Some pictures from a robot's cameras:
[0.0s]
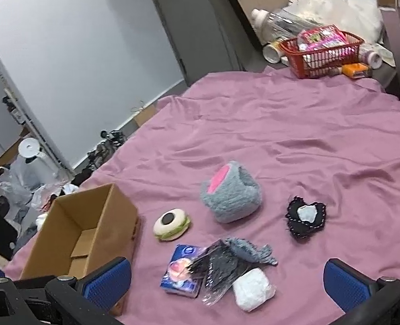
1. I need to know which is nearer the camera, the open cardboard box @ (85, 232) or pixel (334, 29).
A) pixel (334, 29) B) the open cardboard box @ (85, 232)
B)
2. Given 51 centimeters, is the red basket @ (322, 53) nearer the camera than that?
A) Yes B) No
B)
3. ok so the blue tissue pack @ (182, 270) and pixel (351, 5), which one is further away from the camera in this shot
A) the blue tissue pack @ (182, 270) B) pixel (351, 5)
B)
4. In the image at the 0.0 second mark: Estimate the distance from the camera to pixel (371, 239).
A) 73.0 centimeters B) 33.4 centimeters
B)
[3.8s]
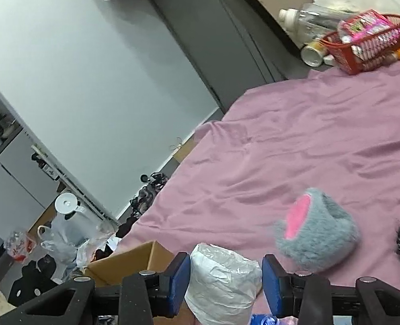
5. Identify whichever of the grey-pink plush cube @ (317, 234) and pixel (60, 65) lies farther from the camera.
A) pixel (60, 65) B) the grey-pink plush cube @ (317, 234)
A)
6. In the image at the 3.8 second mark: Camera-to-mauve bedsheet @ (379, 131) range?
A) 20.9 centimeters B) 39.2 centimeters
B)
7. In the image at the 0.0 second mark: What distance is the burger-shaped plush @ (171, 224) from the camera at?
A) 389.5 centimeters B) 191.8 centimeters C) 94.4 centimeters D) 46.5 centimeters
D)
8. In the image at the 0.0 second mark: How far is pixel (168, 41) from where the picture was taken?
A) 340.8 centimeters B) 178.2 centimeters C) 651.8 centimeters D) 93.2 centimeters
B)
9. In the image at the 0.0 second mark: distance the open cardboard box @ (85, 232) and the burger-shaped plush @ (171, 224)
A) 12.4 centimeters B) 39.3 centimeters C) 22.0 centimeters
C)
